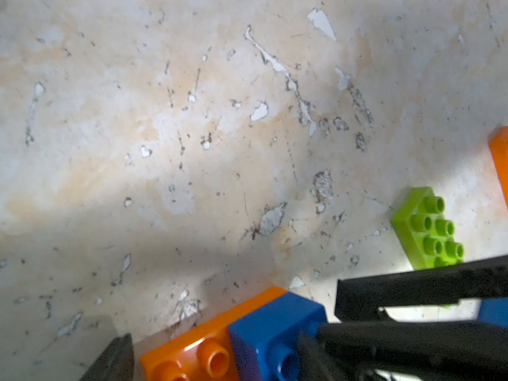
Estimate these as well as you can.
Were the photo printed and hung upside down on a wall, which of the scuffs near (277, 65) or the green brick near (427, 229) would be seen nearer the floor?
the scuffs

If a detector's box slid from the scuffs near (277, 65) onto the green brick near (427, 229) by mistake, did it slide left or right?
right

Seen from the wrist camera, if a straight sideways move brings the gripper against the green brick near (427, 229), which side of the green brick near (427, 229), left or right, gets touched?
left

